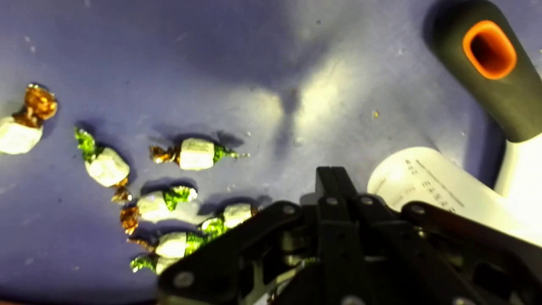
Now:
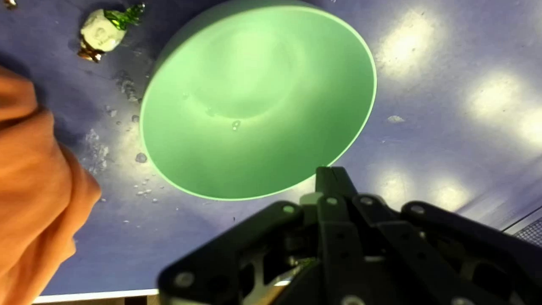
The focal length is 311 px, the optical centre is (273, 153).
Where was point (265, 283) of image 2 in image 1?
on the gripper
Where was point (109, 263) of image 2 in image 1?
out of view
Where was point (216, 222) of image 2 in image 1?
out of view
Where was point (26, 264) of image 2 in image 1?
out of view
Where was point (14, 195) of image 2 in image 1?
out of view
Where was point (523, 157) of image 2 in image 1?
out of view
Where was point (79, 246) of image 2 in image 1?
out of view
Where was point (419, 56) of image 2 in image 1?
out of view
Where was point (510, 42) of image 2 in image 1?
out of view
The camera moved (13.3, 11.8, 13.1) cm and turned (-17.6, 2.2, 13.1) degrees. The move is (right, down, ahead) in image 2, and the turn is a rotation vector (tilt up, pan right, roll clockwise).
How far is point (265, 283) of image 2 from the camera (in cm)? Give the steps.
Match in image 1: it moves with the camera, so can't triangulate
Depth ≈ 11.2 cm
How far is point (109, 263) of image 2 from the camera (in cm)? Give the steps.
Match in image 1: out of view, so can't triangulate
Depth ≈ 41.1 cm
